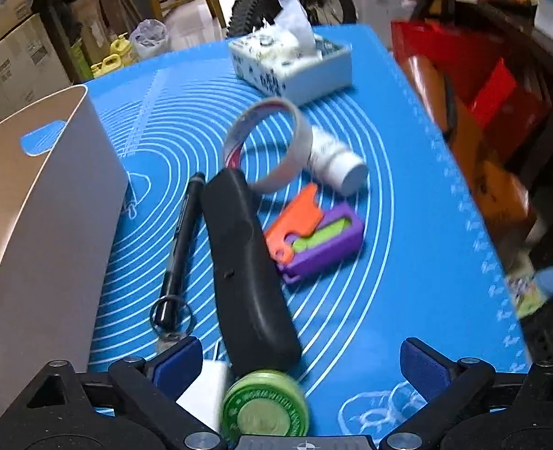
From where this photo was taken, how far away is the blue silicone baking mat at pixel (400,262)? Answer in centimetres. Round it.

24 centimetres

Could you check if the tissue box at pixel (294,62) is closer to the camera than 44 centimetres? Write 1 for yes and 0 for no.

1

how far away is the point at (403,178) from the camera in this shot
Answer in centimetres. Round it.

28 centimetres

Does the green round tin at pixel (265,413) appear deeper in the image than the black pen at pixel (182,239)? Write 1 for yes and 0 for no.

0

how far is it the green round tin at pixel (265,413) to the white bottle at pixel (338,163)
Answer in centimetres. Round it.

18 centimetres

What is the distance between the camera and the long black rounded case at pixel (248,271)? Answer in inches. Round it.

8 inches

